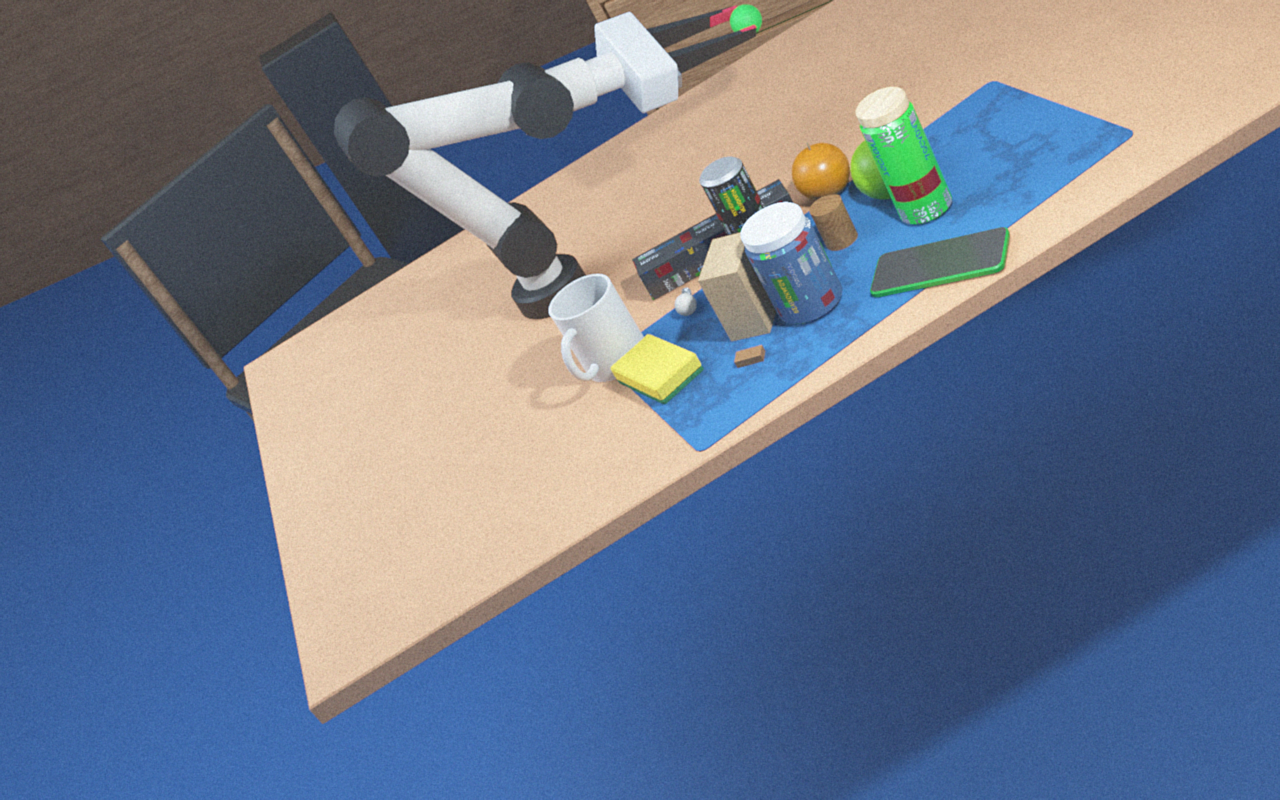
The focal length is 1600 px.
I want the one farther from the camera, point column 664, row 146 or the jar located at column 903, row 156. point column 664, row 146
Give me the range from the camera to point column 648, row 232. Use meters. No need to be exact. about 2.1 metres
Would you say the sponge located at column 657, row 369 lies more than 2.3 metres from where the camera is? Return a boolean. false
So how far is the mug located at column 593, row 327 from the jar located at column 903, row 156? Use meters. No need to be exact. about 0.4 metres
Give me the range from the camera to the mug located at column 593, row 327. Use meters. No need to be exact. about 1.8 metres
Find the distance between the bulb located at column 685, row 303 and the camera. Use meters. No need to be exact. about 1.9 metres
